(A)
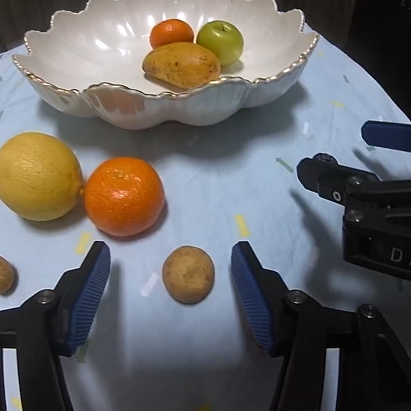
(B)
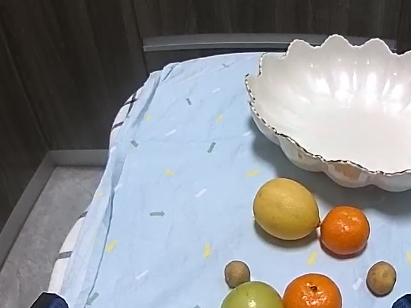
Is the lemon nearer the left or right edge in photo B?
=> Right
